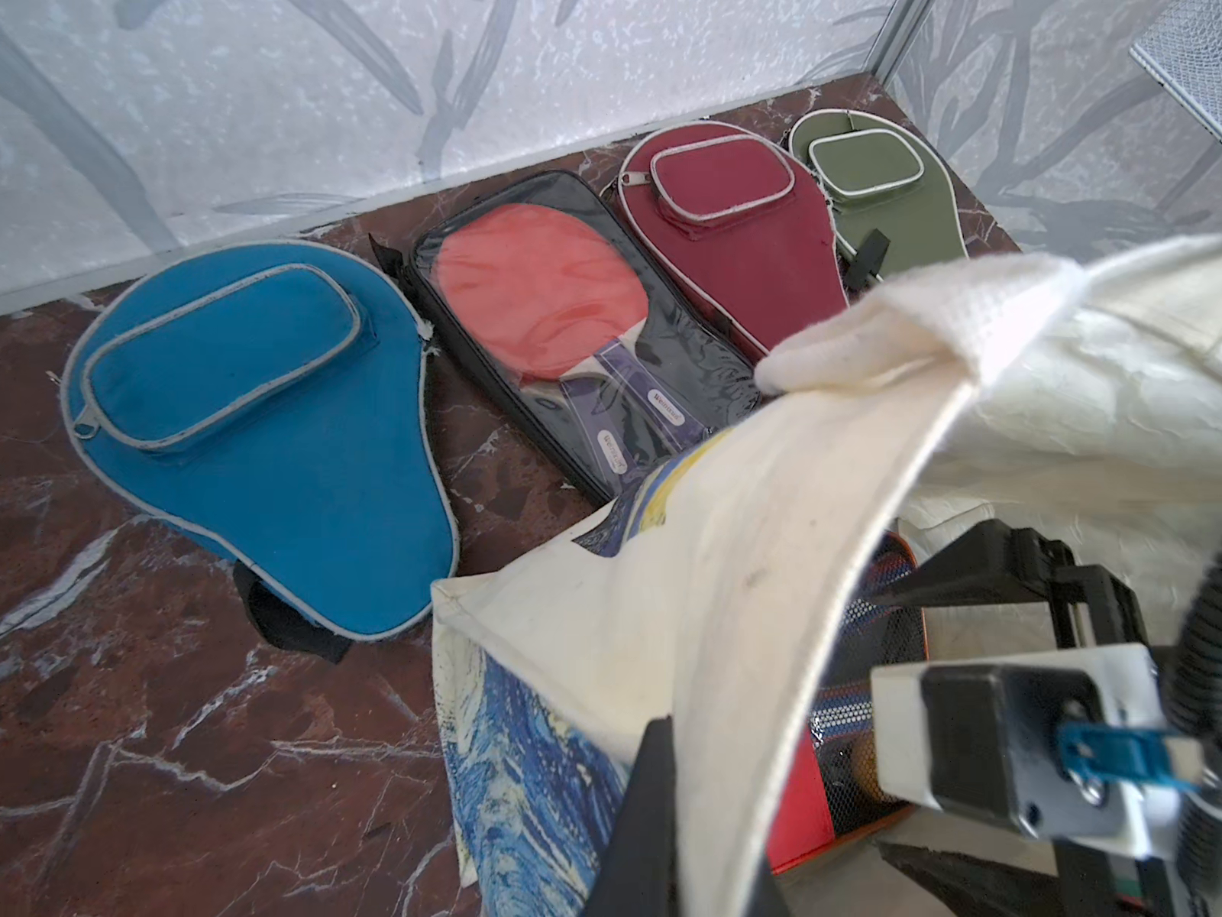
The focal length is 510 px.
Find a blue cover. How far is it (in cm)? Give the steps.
Location: (253, 380)
Edge pixels: (120, 298), (450, 513)
Apparent size = sqrt((450 - 120)^2 + (513 - 298)^2) = 394 px
Physical size ≈ 24.9 cm
Distance from the camera = focal length * physical size / apparent size = 510 * 24.9 / 394 = 32.2 cm
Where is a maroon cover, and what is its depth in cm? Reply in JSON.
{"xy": [722, 202], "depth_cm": 46.3}
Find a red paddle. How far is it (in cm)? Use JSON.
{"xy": [538, 284], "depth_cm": 40.7}
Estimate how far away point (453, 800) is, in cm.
29.6
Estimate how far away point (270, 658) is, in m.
0.31
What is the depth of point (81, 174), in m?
0.33
